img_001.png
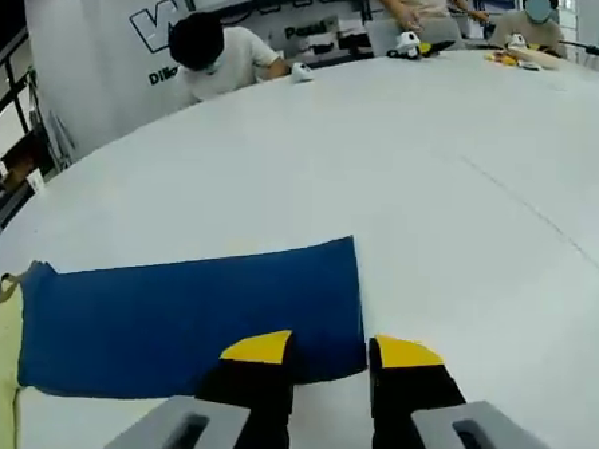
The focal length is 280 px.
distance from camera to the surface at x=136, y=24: 1729 mm.
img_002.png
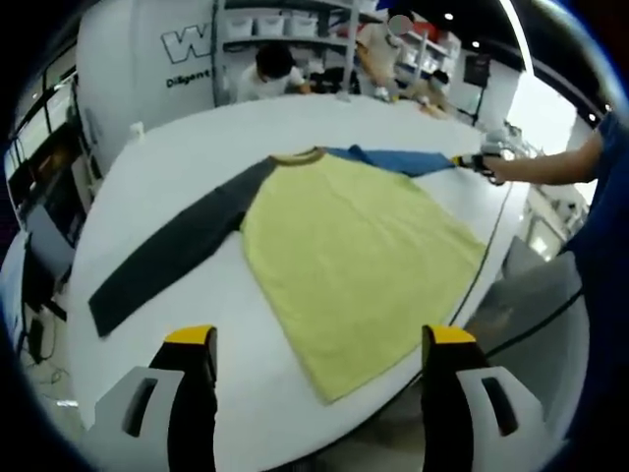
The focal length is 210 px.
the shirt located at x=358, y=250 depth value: 289 mm.
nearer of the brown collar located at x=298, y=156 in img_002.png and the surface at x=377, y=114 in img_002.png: The brown collar located at x=298, y=156 in img_002.png.
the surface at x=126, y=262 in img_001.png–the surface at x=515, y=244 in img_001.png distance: 311 mm.
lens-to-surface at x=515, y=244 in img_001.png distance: 140 mm.
